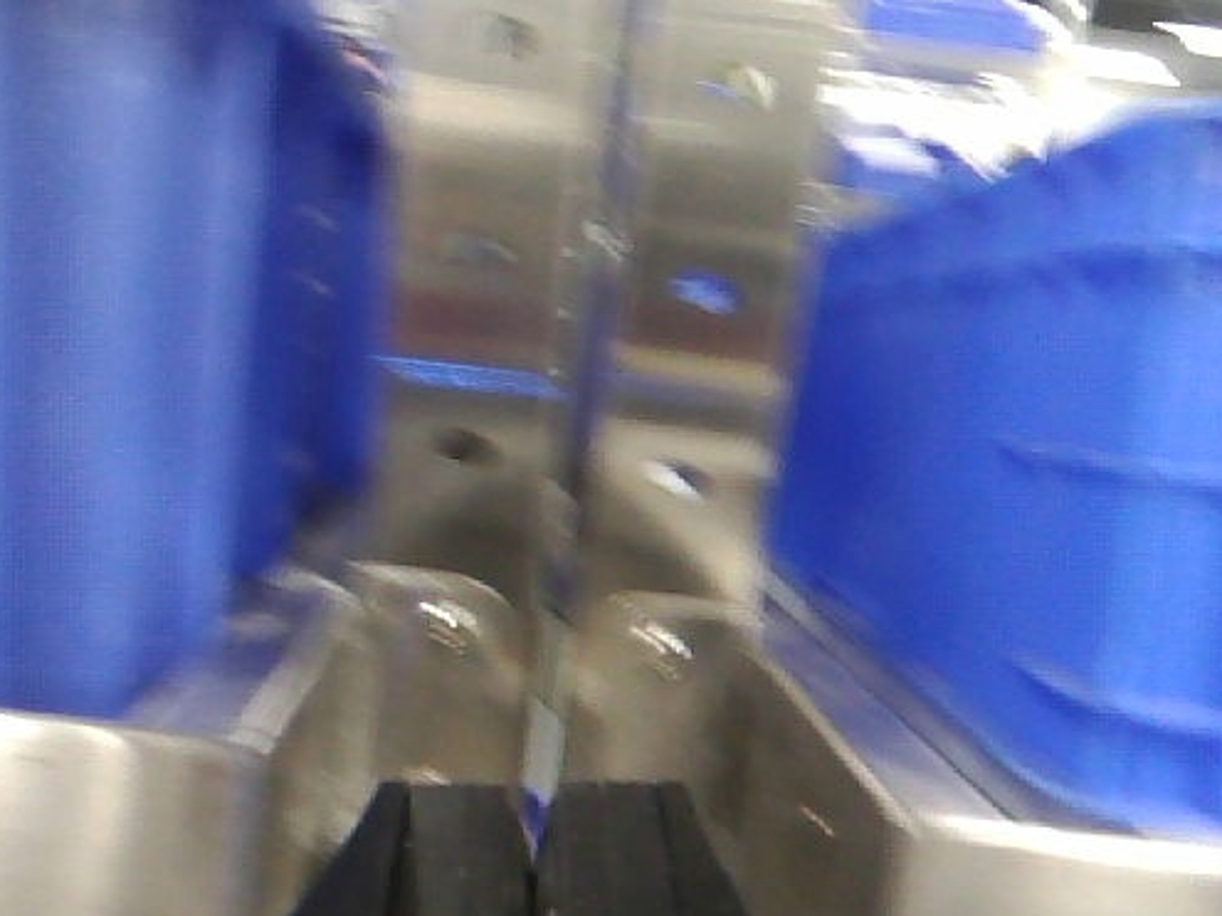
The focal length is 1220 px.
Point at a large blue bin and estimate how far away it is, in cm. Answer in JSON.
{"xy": [1057, 485], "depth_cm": 30.7}
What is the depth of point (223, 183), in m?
0.288
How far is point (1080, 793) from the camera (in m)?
0.261
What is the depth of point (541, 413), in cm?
31.0
